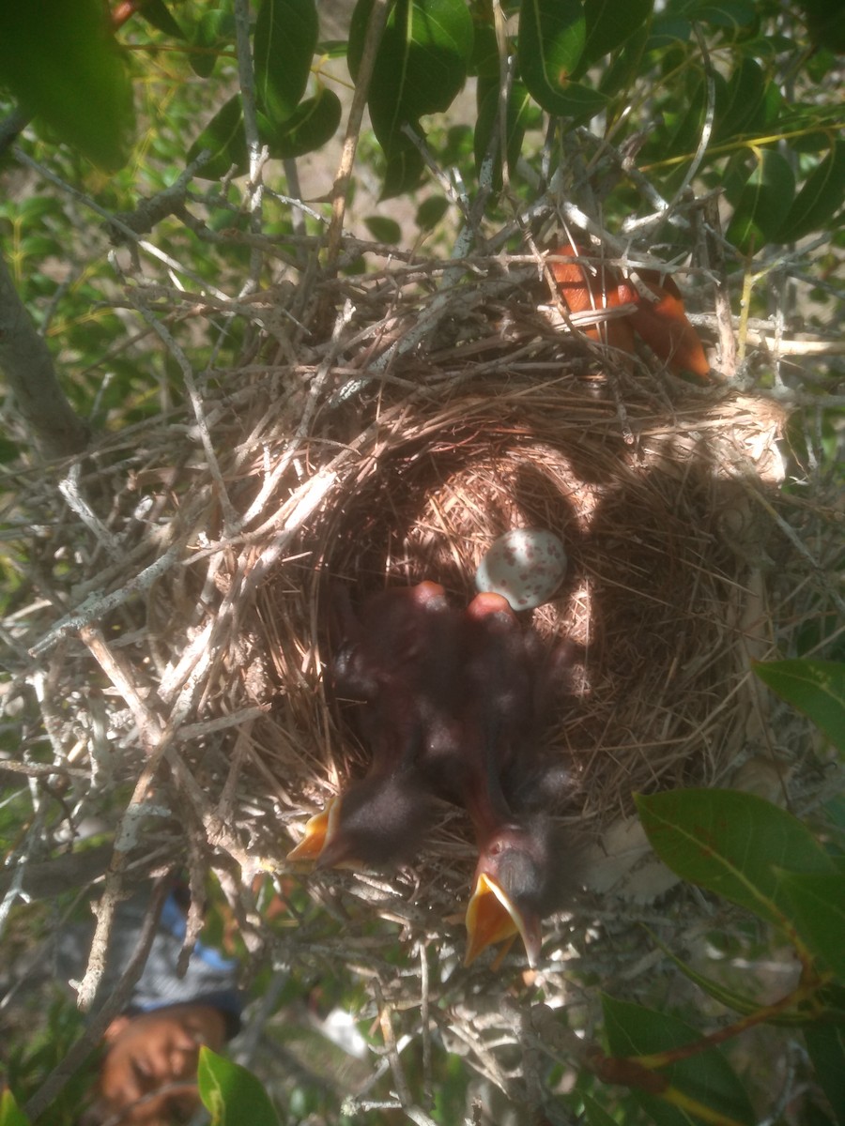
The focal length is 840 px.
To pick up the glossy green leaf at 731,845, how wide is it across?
about 2.0 cm

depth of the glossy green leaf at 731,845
about 16.1 cm

